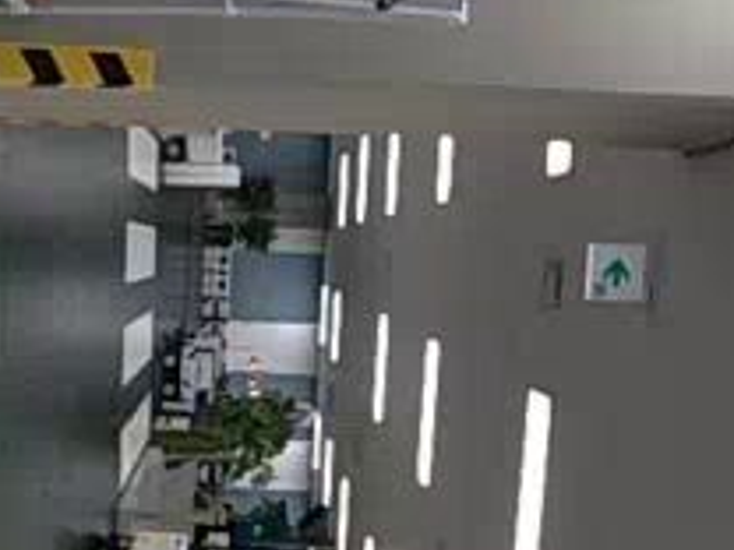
| proximity winner the point at (524, 343) vs the point at (47, 199) | The point at (47, 199) |
| true distance the point at (89, 371) to the point at (280, 294) | 18 feet |
| range to the point at (89, 371) | 17 feet |
| the point at (280, 294) range from camera | 34 feet |
